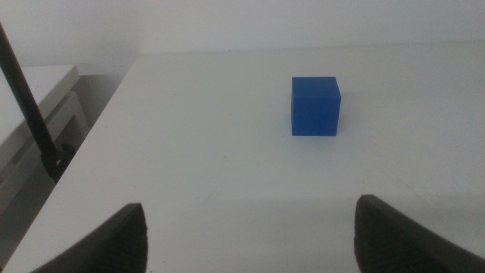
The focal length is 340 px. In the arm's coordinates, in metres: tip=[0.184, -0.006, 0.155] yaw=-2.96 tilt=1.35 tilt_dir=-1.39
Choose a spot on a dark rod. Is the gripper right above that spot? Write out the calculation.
Dark rod: pixel (23, 101)
Spot straight below the gripper: below the picture
Error right in the picture ≈ -0.255 m
Error up in the picture ≈ 0.269 m
Picture right, in the arm's axes = (cos(yaw), sin(yaw)) = (cos(-2.96), sin(-2.96)) = (-0.984, -0.181)
Picture up, in the arm's axes = (-sin(yaw), cos(yaw)) = (0.181, -0.984)
Move = error right × picture right + error up × picture up = -0.255 × (-0.984, -0.181) + 0.269 × (0.181, -0.984) = (0.300, -0.219) m
New position = tip + move = (0.184, -0.006) + (0.300, -0.219) = (0.484, -0.225) m
Length of the move = √(0.300² + (-0.219)²) = 0.371 m
Lined up (within 0.02 m)? 0.371 ≥ 0.02, so no
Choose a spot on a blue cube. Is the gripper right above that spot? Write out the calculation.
Blue cube: pixel (315, 93)
Spot straight below the gripper: below the picture
Error right in the picture ≈ 0.071 m
Error up in the picture ≈ 0.238 m
Picture right, in the arm's axes = (cos(yaw), sin(yaw)) = (cos(-2.96), sin(-2.96)) = (-0.984, -0.181)
Picture up, in the arm's axes = (-sin(yaw), cos(yaw)) = (0.181, -0.984)
Move = error right × picture right + error up × picture up = 0.071 × (-0.984, -0.181) + 0.238 × (0.181, -0.984) = (-0.027, -0.247) m
New position = tip + move = (0.184, -0.006) + (-0.027, -0.247) = (0.157, -0.253) m
Length of the move = √((-0.027)² + (-0.247)²) = 0.248 m
Lined up (within 0.02 m)? 0.248 ≥ 0.02, so no
